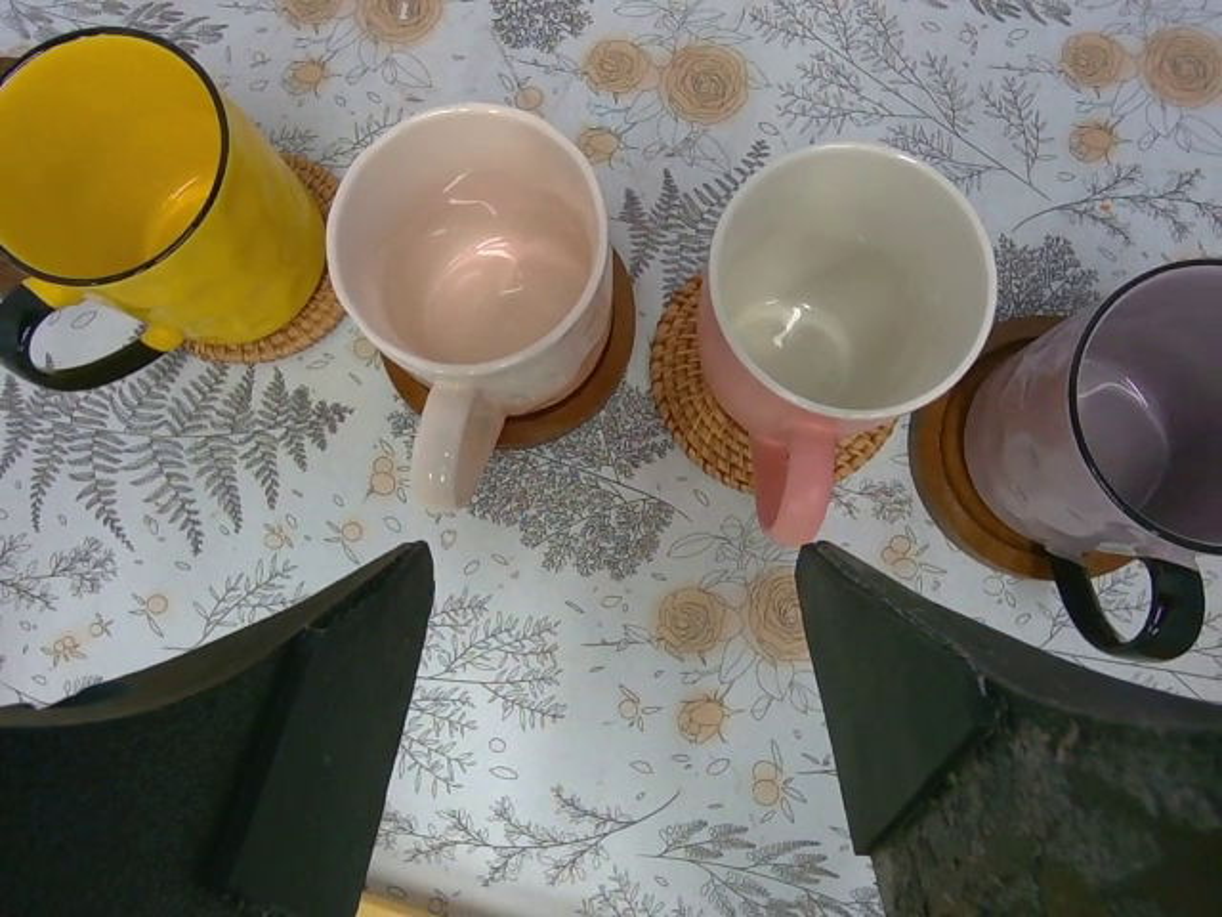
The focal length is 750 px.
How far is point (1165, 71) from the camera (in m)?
0.33
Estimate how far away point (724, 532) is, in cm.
31.1
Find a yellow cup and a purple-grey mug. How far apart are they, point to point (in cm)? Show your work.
Yellow cup: pixel (149, 201), depth ≈ 30.4 cm
Purple-grey mug: pixel (1093, 469), depth ≈ 21.6 cm
Offset in the image plane ≈ 34.9 cm
Depth offset = 30.4 − 21.6 = 8.8 cm
Total distance = √(offset in the image plane² + depth offset²) = √(34.9² + 8.8²) = 36.0 cm
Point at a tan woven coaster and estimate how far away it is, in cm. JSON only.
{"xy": [711, 438], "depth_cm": 31.1}
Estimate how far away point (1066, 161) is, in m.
0.33
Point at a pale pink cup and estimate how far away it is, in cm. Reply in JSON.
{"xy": [850, 297], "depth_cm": 28.8}
